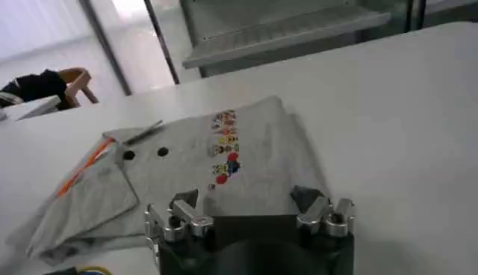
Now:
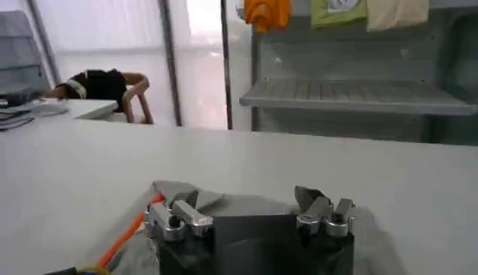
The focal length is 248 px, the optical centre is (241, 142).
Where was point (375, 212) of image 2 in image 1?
[291, 104]
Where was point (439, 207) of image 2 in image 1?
[339, 87]
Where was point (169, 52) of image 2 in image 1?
[100, 37]
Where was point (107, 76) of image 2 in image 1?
[41, 79]
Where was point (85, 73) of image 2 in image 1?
[15, 82]
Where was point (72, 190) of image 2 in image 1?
[33, 168]
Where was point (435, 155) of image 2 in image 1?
[343, 54]
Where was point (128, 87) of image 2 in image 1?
[68, 84]
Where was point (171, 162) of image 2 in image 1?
[121, 123]
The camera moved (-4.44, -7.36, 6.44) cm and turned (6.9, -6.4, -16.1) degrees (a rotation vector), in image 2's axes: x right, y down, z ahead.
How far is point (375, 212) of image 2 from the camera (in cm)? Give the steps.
Same point in image 1: (291, 104)
Lens distortion: small
With the camera's turn undone = (291, 104) rotated by (-6.9, 6.4, 16.1) degrees = (324, 153)
Parallax in y = 153 - 212 = -59 px
Pixels from centre = 153 - 142 = 11 px
Depth = (focal length * move down - pixels from centre * move ahead) / parallax = (248 * (-7.36) - 11 * 6.44) / (-59) = (-1825.28 - 70.84) / (-59) = -1896.12 / (-59) = 32.1 cm
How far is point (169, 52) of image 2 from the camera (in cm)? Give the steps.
Same point in image 1: (100, 37)
Lens distortion: small
With the camera's turn undone = (100, 37) rotated by (-6.9, 6.4, 16.1) degrees = (167, 47)
Parallax in y = 47 - 52 = -5 px, too small to triangulate
Depth: about 179.6 cm
